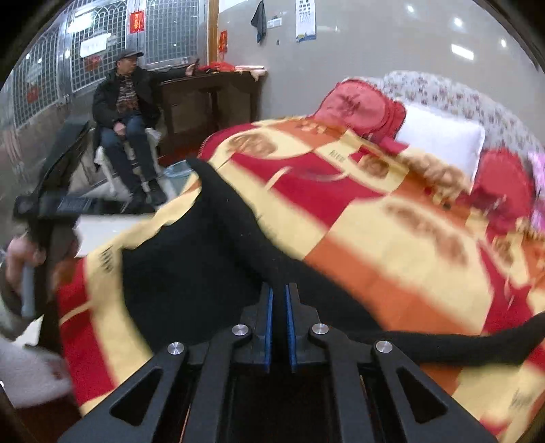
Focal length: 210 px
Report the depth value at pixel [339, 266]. ~244 millimetres
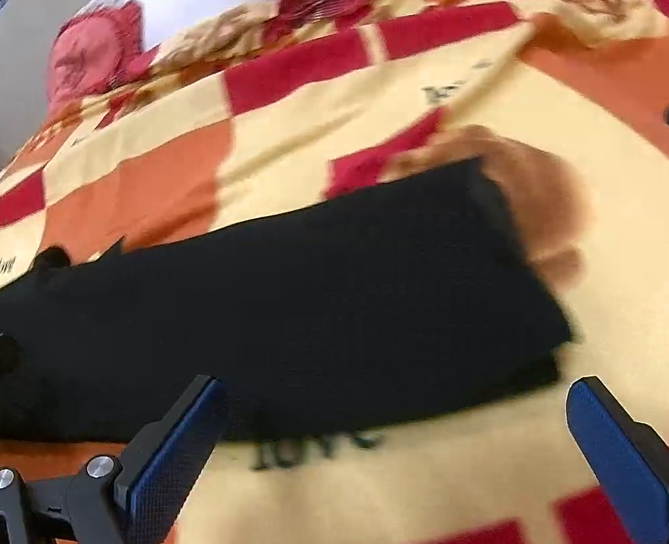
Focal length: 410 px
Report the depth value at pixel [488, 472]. ~115 millimetres
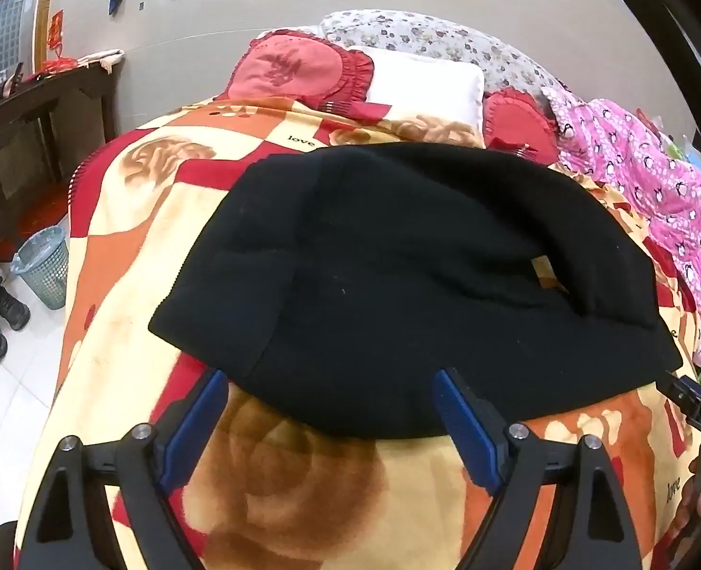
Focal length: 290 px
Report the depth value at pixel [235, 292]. ~147 millimetres
